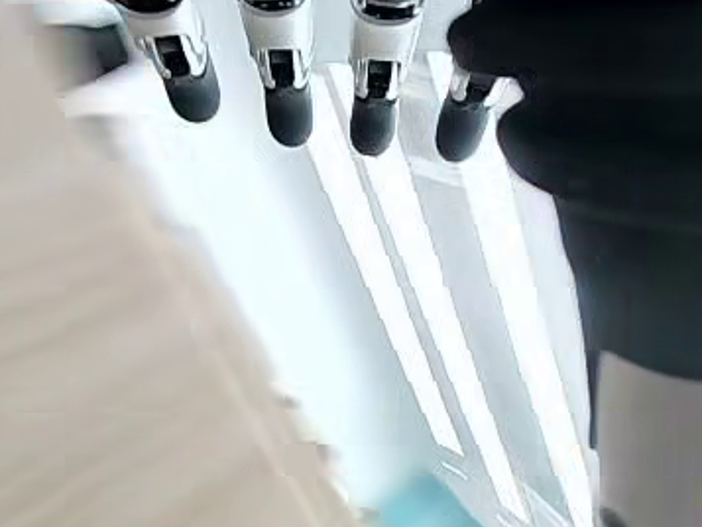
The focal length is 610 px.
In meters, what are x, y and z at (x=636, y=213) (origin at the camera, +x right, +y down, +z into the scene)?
(0.028, -0.005, 0.063)

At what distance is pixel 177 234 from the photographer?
10.00 inches

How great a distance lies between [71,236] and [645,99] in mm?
232

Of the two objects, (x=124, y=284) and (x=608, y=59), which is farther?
(x=124, y=284)

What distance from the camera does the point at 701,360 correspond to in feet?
0.228

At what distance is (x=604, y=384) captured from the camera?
0.265ft

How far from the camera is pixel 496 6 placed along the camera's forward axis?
6.3 cm

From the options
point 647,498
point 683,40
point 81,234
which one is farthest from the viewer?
point 81,234

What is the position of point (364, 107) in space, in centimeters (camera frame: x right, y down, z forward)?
(0.4, -4.3, 17.3)

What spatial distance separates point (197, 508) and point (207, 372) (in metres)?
0.057

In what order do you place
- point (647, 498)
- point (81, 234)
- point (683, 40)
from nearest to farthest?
point (683, 40), point (647, 498), point (81, 234)

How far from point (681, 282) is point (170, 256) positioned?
21.7 centimetres

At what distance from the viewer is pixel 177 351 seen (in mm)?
253

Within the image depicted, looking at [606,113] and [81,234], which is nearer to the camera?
[606,113]

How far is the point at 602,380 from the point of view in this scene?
8.1 centimetres

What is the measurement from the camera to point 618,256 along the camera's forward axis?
69 mm

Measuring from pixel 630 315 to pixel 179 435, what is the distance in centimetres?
21.9

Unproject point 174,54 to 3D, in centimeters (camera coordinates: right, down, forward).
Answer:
(-4.1, -4.9, 14.5)

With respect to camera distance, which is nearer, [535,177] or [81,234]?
[535,177]

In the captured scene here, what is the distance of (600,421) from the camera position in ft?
0.280

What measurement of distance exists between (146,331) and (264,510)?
0.092 metres

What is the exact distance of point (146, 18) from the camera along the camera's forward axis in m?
0.128

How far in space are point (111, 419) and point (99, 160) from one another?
0.105 meters
